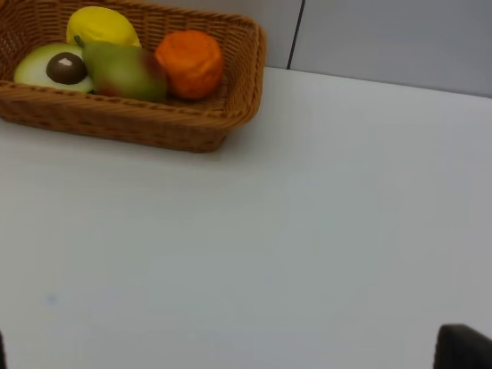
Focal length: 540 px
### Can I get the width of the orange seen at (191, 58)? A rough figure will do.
about 0.06 m

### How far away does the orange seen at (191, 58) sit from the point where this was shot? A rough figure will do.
about 0.55 m

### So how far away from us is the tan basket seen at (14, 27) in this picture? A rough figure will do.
about 0.60 m

